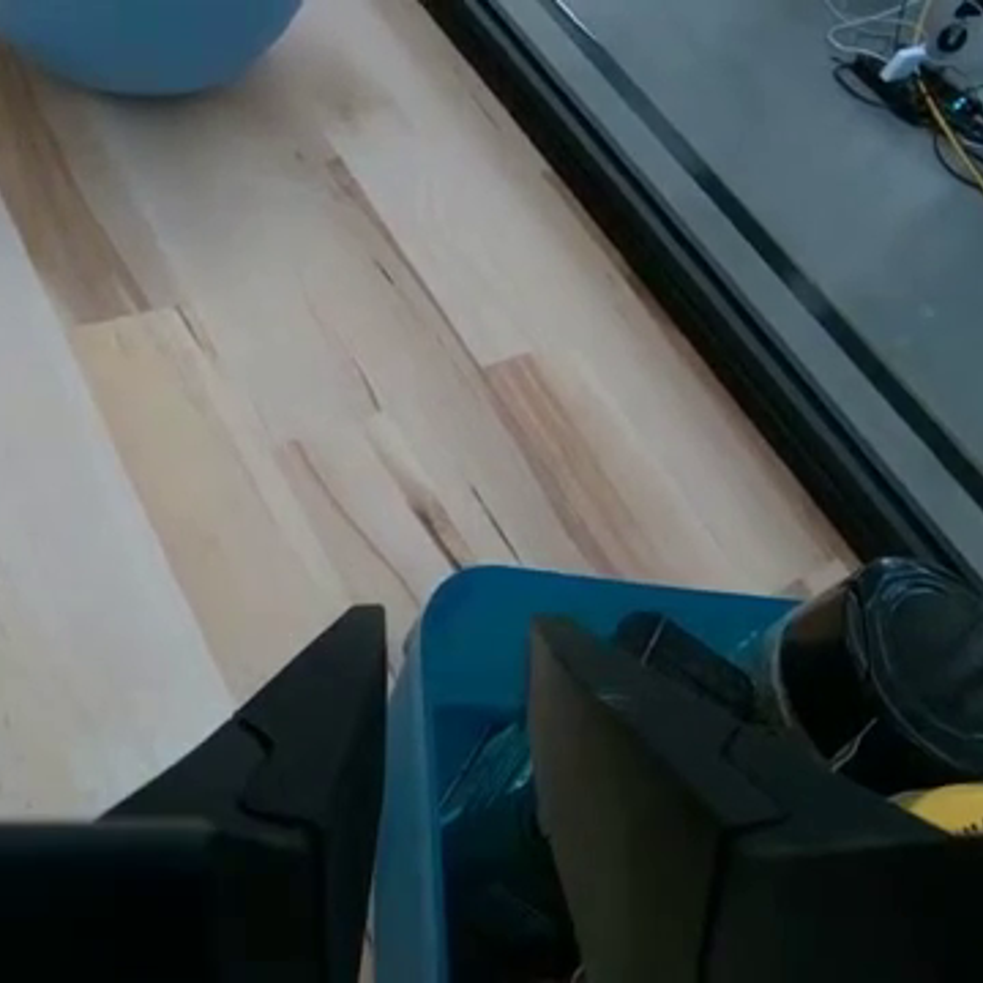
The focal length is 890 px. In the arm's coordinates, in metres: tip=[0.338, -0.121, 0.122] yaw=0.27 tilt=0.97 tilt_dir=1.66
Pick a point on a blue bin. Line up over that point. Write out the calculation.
Blue bin: at (460, 694)
Spot straight below the gripper: (283, 870)
Offset right in the picture ≈ 0.032 m
Offset up in the picture ≈ 0.032 m
Picture right, in the arm's axes = (cos(yaw), sin(yaw)) = (cos(0.27), sin(0.27)) = (0.964, 0.267)
Picture up, in the arm's axes = (-sin(yaw), cos(yaw)) = (-0.267, 0.964)
Move = offset right × picture right + offset up × picture up = 0.032 × (0.964, 0.267) + 0.032 × (-0.267, 0.964) = (0.022, 0.039) m
Target = tip + move = (0.338, -0.121) + (0.022, 0.039) = (0.360, -0.082) m
Distance to move = √(0.022² + 0.039²) = 0.045 m
Lined up already (within 0.02 m)? 0.045 ≥ 0.02, so no
